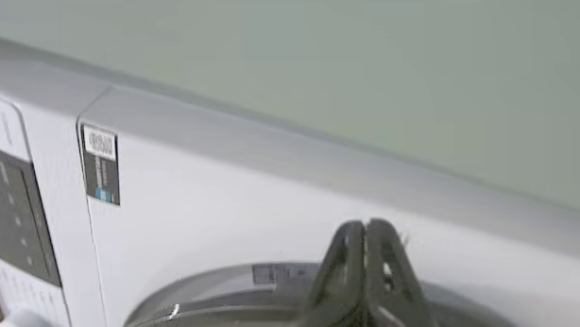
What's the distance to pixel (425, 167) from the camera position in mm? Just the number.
338

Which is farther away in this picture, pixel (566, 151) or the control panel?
control panel

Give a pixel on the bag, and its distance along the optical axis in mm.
can't see any bag

